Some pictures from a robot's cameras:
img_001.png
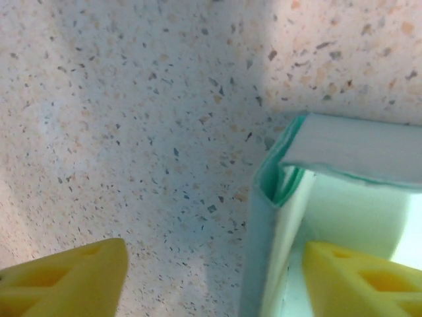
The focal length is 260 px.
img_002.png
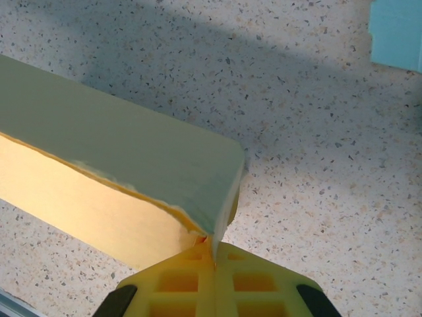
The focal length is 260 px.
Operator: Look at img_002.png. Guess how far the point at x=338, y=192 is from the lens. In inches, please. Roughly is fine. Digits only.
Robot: 7
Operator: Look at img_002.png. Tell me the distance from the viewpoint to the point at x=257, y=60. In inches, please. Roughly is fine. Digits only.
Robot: 7
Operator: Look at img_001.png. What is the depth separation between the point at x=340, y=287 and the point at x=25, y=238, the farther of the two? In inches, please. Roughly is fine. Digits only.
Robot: 6
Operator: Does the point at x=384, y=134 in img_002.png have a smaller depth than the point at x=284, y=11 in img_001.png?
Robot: Nope.
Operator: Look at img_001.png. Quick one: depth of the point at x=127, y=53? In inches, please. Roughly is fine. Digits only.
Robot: 4
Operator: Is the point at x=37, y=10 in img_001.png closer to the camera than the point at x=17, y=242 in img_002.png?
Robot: Yep.
